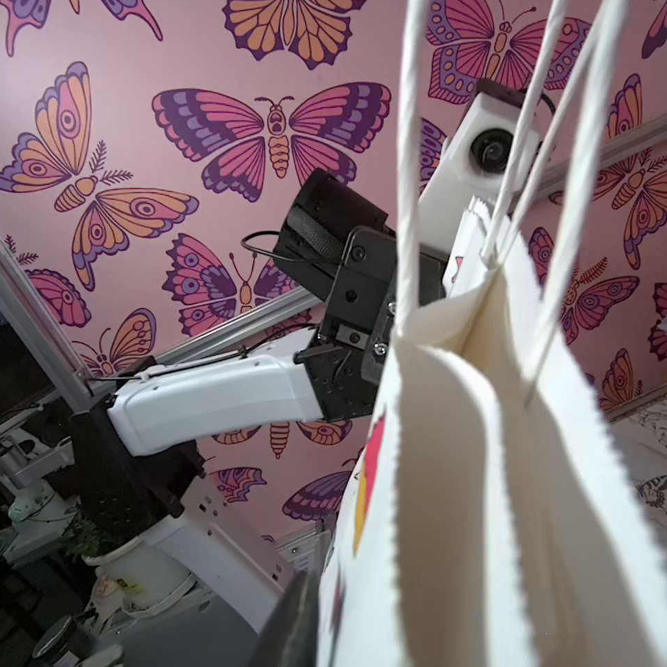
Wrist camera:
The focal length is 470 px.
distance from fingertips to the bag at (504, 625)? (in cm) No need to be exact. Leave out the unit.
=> 4
